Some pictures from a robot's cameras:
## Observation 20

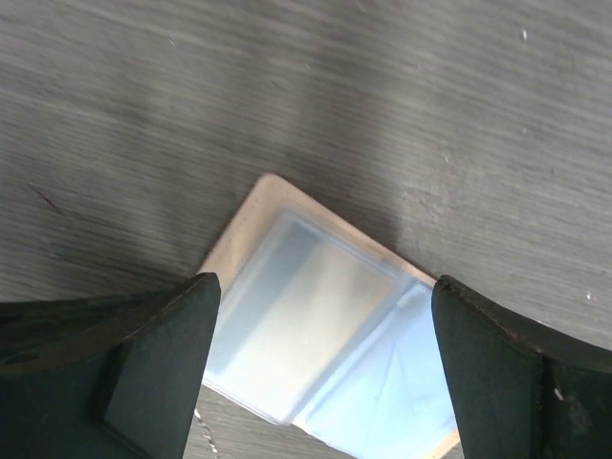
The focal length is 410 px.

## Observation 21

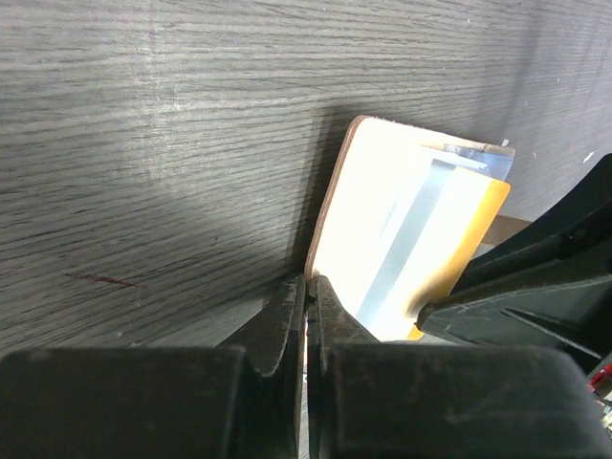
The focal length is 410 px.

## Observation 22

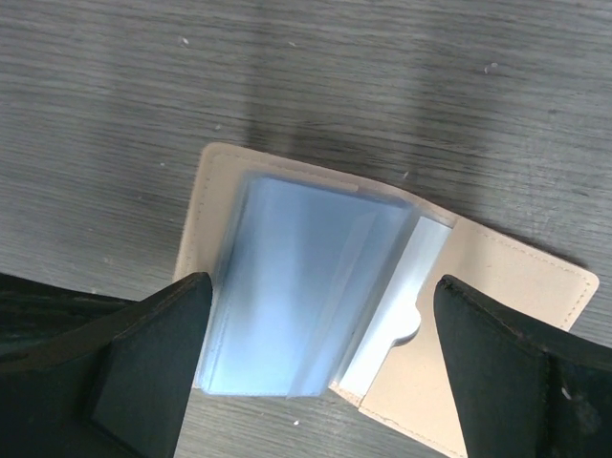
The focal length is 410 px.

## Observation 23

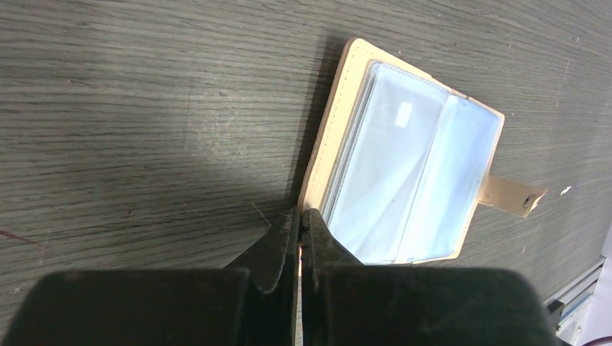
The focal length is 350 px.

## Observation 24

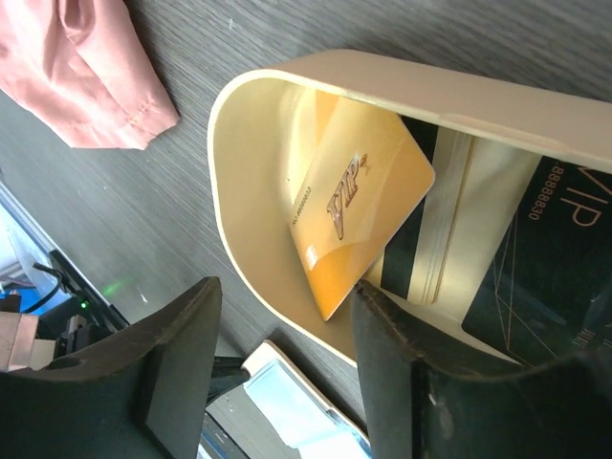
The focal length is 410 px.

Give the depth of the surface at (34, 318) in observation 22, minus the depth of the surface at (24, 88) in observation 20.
-3.0 centimetres.
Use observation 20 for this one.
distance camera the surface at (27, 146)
Around 16.3 centimetres.
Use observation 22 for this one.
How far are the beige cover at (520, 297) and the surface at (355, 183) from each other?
Around 8.2 centimetres.
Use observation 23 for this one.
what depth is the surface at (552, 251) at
Around 40.4 centimetres.
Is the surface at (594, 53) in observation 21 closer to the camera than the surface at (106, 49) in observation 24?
No.
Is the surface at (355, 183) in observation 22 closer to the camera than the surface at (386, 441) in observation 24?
No.
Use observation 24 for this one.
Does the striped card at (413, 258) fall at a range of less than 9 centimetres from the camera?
No.
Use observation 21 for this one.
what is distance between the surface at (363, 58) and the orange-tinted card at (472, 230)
Around 9.0 centimetres.
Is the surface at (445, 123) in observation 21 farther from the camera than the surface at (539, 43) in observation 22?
Yes.
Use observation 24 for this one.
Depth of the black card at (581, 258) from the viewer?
Around 12.3 centimetres.
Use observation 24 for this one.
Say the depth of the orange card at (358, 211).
Around 14.4 centimetres.
